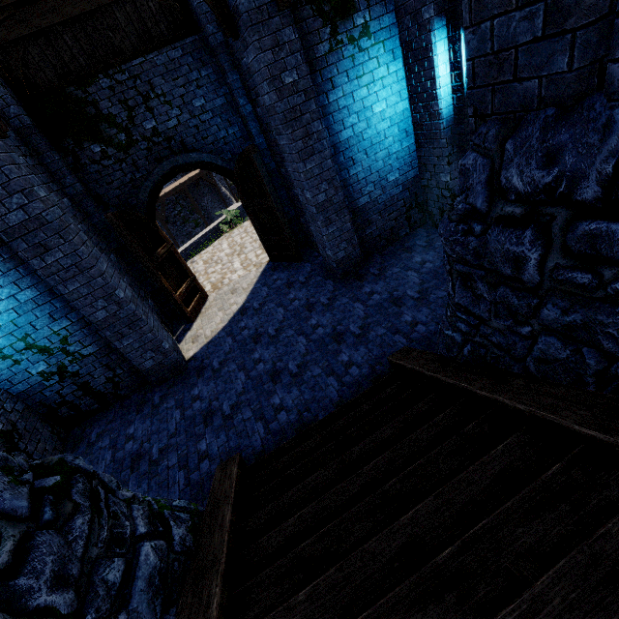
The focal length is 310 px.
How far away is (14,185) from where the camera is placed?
4898 millimetres

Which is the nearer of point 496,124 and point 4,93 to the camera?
point 496,124

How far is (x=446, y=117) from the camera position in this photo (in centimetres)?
643

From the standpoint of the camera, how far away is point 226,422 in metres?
5.75

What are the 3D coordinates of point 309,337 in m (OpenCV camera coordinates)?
(-0.01, 0.61, 6.80)

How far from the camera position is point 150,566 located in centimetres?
248

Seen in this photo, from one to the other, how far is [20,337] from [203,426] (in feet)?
13.2

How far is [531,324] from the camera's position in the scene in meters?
2.54

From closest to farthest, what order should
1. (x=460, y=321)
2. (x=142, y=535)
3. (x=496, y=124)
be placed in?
(x=496, y=124), (x=142, y=535), (x=460, y=321)

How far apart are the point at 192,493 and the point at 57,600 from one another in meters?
3.26

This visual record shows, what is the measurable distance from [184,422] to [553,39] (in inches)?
275

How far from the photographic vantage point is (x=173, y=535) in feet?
9.52

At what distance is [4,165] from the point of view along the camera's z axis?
15.6 feet

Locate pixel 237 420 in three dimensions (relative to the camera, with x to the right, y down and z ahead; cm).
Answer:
(-133, 204, 570)

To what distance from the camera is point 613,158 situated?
1.73 metres

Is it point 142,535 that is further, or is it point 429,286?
point 429,286

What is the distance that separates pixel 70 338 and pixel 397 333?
21.9ft

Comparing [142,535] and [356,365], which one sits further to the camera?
[356,365]

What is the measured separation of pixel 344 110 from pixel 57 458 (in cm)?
739

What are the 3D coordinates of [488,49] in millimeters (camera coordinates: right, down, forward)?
(1222, -1768, 2107)

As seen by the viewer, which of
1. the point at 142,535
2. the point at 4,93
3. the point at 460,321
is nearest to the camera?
the point at 142,535

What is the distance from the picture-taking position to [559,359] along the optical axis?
2.44 meters

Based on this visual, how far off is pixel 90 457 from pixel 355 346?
5852 mm
